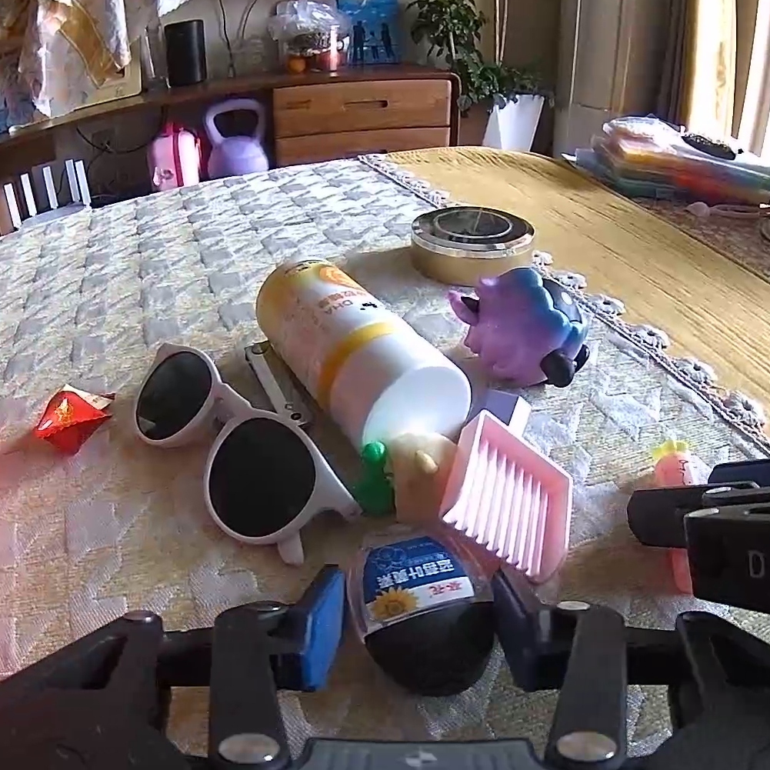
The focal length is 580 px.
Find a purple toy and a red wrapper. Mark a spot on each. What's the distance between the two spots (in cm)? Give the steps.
Purple toy: pixel (529, 329), depth ≈ 22.1 cm
Red wrapper: pixel (76, 412), depth ≈ 20.0 cm
Offset in the image plane ≈ 18.2 cm
Depth offset = 22.1 - 20.0 = 2.1 cm
Straight-line distance = sqrt(offset in the image plane^2 + depth offset^2) = sqrt(18.2^2 + 2.1^2) = 18.3 cm
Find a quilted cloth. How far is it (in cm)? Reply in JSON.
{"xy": [55, 545], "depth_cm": 17.7}
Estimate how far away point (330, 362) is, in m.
0.197
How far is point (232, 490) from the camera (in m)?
0.187
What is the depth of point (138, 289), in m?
0.324
